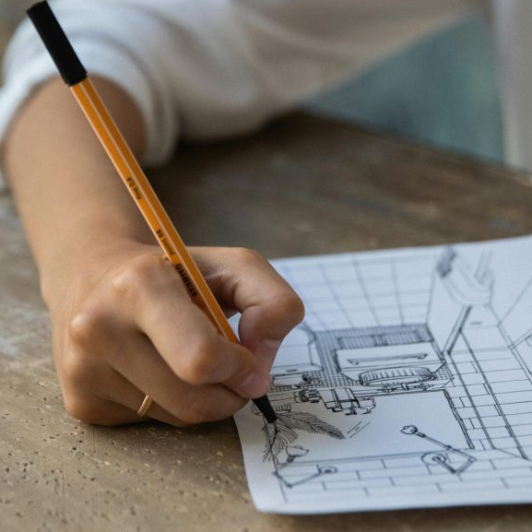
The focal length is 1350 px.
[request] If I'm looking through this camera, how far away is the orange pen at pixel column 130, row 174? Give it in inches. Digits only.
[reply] 17.5
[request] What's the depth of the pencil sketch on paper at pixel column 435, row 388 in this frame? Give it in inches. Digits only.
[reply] 18.3
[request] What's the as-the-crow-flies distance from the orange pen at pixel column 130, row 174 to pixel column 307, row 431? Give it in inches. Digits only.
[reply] 4.1
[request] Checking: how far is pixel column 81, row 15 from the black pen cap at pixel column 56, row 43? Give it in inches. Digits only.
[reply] 8.8
